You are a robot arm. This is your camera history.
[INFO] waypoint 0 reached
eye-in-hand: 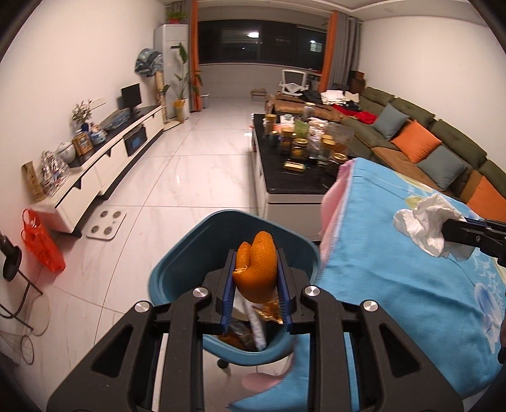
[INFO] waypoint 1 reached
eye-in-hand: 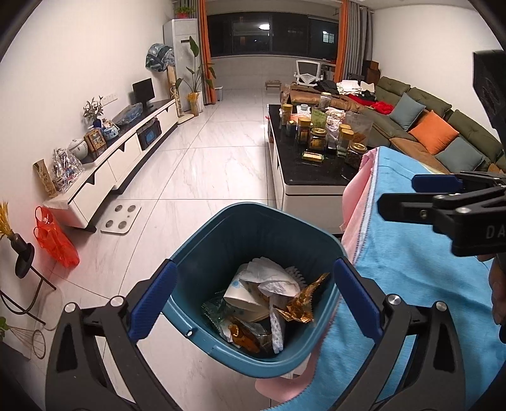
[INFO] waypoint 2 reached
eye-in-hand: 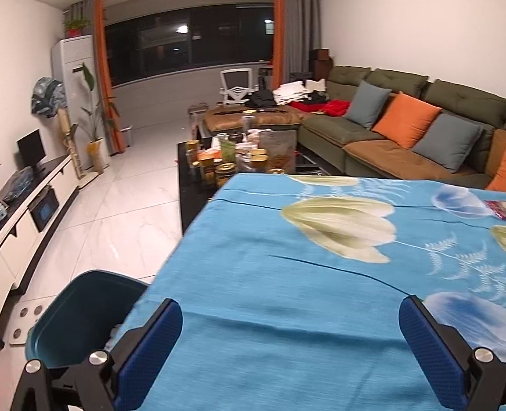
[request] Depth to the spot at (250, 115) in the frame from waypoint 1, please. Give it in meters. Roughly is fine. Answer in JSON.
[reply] {"answer_m": 2.7}
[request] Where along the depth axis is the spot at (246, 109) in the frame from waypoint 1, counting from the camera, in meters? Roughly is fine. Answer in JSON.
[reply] {"answer_m": 2.9}
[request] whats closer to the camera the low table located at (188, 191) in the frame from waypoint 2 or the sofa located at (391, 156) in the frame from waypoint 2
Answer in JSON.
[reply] {"answer": "low table"}
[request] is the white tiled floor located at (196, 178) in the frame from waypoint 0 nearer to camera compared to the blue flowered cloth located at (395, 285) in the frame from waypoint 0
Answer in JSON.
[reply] {"answer": false}
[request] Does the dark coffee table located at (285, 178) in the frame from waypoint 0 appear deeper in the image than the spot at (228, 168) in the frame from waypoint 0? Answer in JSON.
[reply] {"answer": false}
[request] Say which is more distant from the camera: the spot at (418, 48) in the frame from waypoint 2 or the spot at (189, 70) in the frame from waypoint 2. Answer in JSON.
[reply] {"answer": "spot at (189, 70) in the frame from waypoint 2"}
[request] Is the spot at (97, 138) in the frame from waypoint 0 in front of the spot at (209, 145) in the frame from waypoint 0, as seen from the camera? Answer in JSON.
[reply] {"answer": true}
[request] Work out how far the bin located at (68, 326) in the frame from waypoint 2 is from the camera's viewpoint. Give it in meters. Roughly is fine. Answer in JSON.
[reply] {"answer_m": 0.3}
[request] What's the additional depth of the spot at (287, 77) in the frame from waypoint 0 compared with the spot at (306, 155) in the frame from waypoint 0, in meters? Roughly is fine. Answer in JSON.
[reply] {"answer_m": 2.1}
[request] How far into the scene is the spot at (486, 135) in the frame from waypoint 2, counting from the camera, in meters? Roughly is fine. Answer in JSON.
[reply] {"answer_m": 1.2}
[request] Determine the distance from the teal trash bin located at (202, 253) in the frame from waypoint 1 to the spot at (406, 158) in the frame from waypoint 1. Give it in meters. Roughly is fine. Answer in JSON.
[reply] {"answer_m": 0.4}
